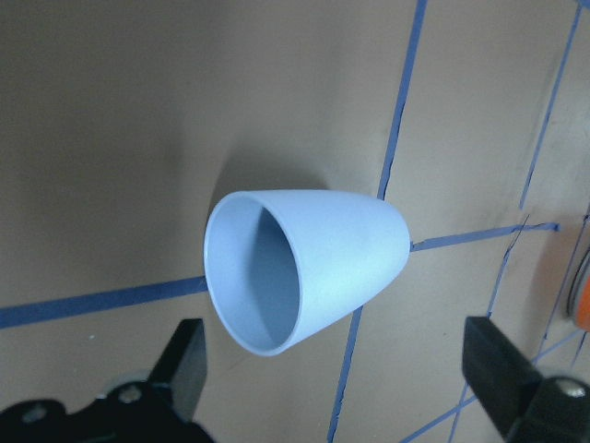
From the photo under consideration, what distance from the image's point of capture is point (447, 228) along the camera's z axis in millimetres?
394

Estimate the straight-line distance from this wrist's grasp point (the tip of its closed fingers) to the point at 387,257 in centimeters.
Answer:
8.5

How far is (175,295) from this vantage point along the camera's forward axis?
0.235 m

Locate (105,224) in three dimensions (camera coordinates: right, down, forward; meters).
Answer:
(-0.092, 0.002, 0.201)

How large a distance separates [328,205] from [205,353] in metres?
0.095

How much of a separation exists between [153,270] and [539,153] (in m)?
0.426

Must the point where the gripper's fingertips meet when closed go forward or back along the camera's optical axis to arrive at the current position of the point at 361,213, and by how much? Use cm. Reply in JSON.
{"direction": "forward", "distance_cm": 6.5}

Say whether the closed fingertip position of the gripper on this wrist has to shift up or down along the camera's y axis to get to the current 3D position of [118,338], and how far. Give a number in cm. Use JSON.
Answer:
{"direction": "down", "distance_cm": 2.2}

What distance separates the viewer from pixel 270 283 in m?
0.252

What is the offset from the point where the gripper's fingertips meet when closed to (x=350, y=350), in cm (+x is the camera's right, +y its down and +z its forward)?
(2.9, 6.9, 19.8)

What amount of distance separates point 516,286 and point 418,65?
0.363 m

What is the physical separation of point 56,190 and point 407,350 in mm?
342

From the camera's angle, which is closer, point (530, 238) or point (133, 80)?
point (133, 80)

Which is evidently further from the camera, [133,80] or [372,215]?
[372,215]

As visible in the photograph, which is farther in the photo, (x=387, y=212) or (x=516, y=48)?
(x=516, y=48)

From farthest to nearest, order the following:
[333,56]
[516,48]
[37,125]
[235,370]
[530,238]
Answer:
[530,238], [516,48], [235,370], [333,56], [37,125]

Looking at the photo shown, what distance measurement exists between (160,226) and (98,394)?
9.5 centimetres

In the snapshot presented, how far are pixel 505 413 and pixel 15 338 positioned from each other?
19.7cm

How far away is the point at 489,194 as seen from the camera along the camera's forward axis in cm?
42.6

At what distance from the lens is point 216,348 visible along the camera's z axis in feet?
0.872

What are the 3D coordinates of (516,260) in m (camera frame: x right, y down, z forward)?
(0.258, 0.049, 0.518)

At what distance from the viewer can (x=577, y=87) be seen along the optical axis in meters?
0.475

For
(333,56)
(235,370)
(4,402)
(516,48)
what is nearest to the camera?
(4,402)

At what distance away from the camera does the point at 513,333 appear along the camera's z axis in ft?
1.939

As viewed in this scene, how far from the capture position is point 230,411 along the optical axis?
0.291 m

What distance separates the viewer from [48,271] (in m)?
0.191

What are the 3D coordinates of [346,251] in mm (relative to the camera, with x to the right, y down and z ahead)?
(21, 15, 204)
